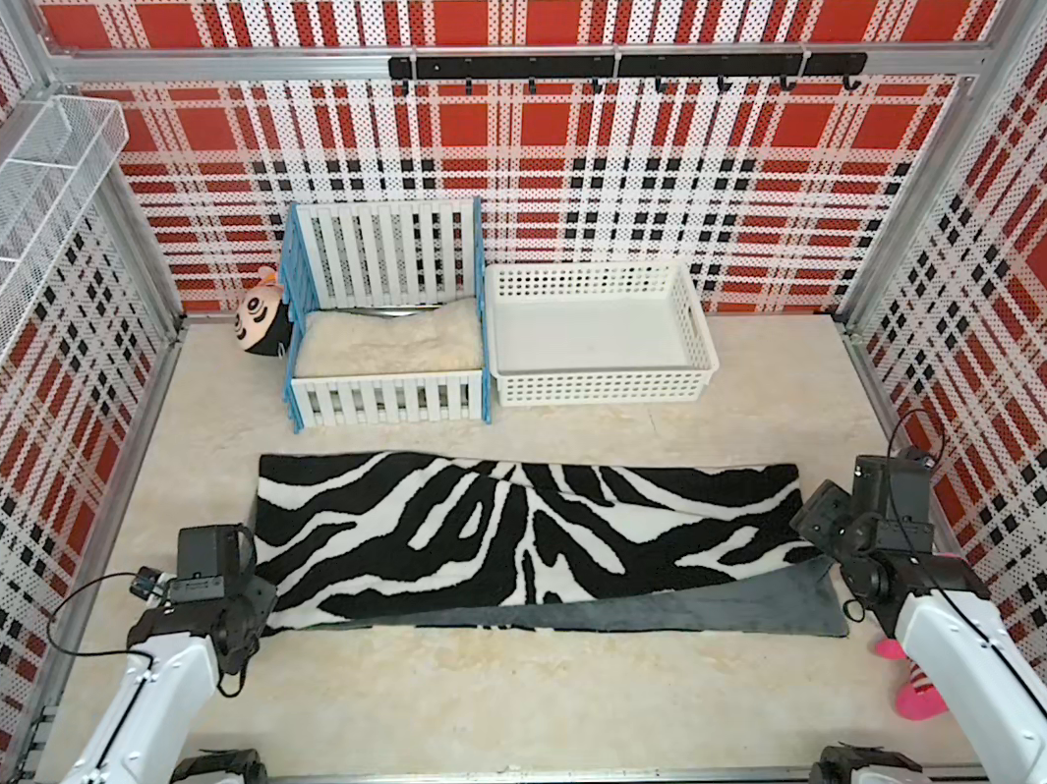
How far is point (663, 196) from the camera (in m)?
1.120
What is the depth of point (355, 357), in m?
1.084
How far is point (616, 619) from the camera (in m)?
0.889
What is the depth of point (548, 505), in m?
0.970
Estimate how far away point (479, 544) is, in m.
0.942
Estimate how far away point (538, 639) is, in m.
0.886
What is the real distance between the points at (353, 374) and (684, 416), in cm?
50.4
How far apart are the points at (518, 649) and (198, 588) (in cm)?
39.4
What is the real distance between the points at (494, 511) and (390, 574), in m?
0.159
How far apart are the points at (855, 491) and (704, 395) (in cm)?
42.4
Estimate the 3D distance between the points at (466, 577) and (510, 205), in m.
0.575
